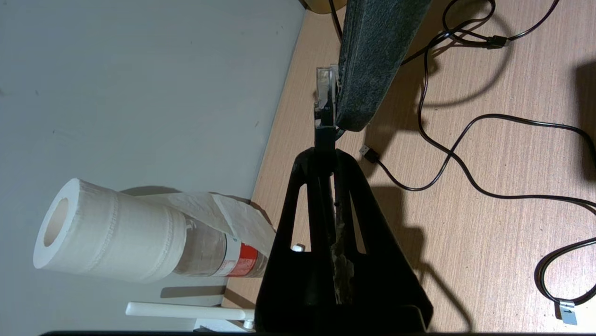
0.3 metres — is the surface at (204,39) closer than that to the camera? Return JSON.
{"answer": false}
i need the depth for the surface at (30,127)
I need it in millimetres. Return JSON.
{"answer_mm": 297}
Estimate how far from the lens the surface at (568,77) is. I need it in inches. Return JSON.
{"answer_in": 13.1}
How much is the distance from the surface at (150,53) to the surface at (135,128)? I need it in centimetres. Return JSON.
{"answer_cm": 9.4}
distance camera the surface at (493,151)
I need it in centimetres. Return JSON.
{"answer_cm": 35.2}
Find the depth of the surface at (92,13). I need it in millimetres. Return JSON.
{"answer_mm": 330}
